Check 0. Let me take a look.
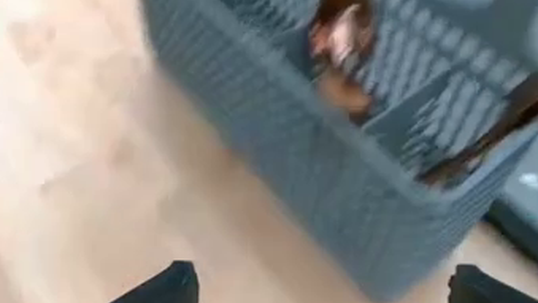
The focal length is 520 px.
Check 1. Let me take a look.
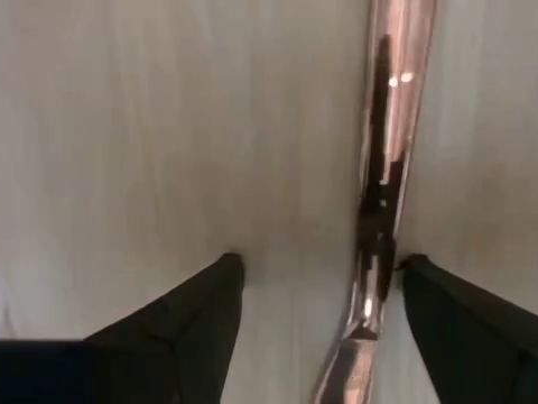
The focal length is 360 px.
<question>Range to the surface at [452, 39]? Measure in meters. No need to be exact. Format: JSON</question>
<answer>{"result_m": 0.07}</answer>
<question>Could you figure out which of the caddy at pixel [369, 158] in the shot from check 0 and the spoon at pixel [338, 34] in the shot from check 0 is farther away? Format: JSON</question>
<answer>{"result": "spoon"}</answer>
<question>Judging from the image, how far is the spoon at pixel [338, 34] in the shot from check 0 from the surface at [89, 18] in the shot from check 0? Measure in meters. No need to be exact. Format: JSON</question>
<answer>{"result_m": 0.31}</answer>
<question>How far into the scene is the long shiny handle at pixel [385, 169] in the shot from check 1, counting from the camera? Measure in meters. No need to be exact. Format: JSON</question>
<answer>{"result_m": 0.08}</answer>
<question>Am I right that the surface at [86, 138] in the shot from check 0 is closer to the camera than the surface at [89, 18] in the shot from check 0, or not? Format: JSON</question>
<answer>{"result": true}</answer>
